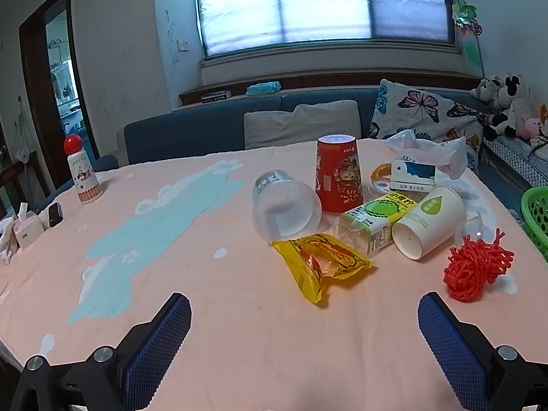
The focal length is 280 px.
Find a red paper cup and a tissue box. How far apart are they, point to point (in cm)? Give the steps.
Red paper cup: at (337, 164), depth ≈ 38.7 cm
Tissue box: at (412, 176), depth ≈ 37.4 cm
Gap in the image plane ≈ 10.9 cm
Depth gap = 38.7 - 37.4 = 1.3 cm
Straight-line distance = √(gap in the image plane² + depth gap²) = √(10.9² + 1.3²) = 11.0 cm
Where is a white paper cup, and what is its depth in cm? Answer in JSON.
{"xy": [435, 220], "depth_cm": 30.5}
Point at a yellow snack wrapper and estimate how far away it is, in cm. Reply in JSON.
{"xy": [316, 257], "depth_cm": 30.1}
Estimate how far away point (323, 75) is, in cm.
154.8
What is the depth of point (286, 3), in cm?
171.2
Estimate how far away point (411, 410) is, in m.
0.176
